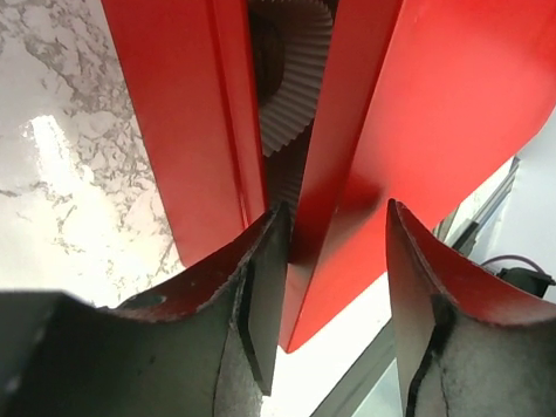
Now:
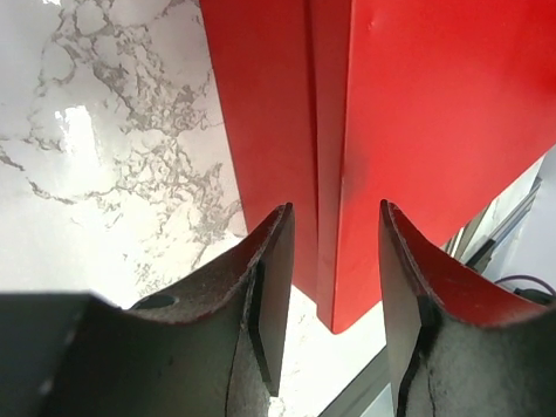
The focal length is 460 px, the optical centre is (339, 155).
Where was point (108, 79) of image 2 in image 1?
[43, 55]
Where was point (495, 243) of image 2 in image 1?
[479, 225]
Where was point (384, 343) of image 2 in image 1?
[374, 334]
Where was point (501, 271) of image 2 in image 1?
[487, 252]
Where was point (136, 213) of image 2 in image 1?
[91, 205]
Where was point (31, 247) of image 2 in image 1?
out of view
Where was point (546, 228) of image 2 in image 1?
[527, 208]
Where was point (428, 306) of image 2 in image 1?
on the gripper
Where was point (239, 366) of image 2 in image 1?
on the gripper
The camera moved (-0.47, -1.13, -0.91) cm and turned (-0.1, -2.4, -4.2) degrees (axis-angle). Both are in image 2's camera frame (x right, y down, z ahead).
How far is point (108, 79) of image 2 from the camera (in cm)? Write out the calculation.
Same point in image 1: (43, 55)
Lens distortion: small
Corrected for the turn = (43, 55) rotated by (0.1, 2.4, 4.2) degrees = (77, 36)
Parallax in y = 36 - 79 = -43 px
Pixels from centre = 36 - 155 = -119 px
Depth = (focal length · move down - pixels from centre · move ahead) / parallax = (460 · (-1.13) - (-119) · (-0.91)) / (-43) = (-519.8 - 108.29) / (-43) = -628.09 / (-43) = 14.6 cm
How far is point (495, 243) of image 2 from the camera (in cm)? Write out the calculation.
Same point in image 1: (479, 225)
Lens distortion: small
Corrected for the turn = (479, 225) rotated by (0.1, 2.4, 4.2) degrees = (495, 236)
Parallax in y = 236 - 243 = -7 px, too small to triangulate
Depth ≈ 77.5 cm
